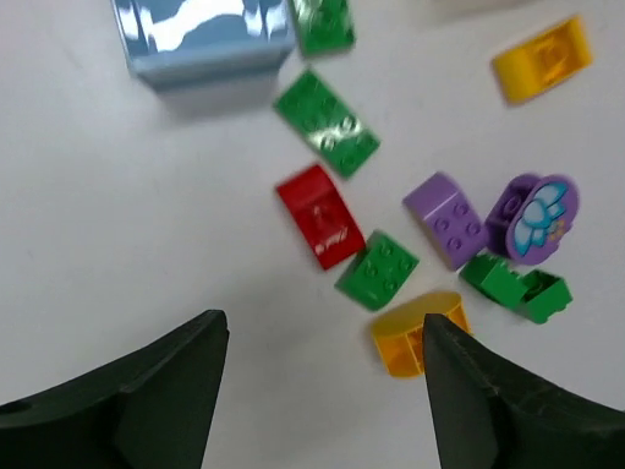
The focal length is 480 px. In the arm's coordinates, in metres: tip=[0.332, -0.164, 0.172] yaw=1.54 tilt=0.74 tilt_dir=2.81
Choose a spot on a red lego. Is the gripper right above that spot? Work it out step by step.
Red lego: pixel (308, 194)
Where the gripper would land: (267, 248)
Offset right in the image ≈ 0.023 m
Offset up in the image ≈ 0.035 m
Image right, in the arm's axes = (cos(yaw), sin(yaw)) = (cos(1.54), sin(1.54)) = (0.031, 1.000)
Image up, in the arm's axes = (-sin(yaw), cos(yaw)) = (-1.000, 0.031)
Move = offset right · image right + offset up · image up = 0.023 · (0.031, 1.000) + 0.035 · (-1.000, 0.031) = (-0.034, 0.024) m
Goal = tip + move = (0.332, -0.164) + (-0.034, 0.024) = (0.298, -0.140) m
Distance to move = √((-0.034)² + 0.024²) = 0.042 m
Lined up (within 0.02 m)? 0.042 ≥ 0.02, so no
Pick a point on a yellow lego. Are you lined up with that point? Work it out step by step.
Yellow lego: pixel (548, 59)
Where the gripper would land: (267, 248)
Offset right in the image ≈ 0.180 m
Offset up in the image ≈ 0.119 m
Image right, in the arm's axes = (cos(yaw), sin(yaw)) = (cos(1.54), sin(1.54)) = (0.031, 1.000)
Image up, in the arm's axes = (-sin(yaw), cos(yaw)) = (-1.000, 0.031)
Move = offset right · image right + offset up · image up = 0.180 · (0.031, 1.000) + 0.119 · (-1.000, 0.031) = (-0.113, 0.184) m
Goal = tip + move = (0.332, -0.164) + (-0.113, 0.184) = (0.219, 0.020) m
Distance to move = √((-0.113)² + 0.184²) = 0.216 m
Lined up (within 0.02 m)? 0.216 ≥ 0.02, so no
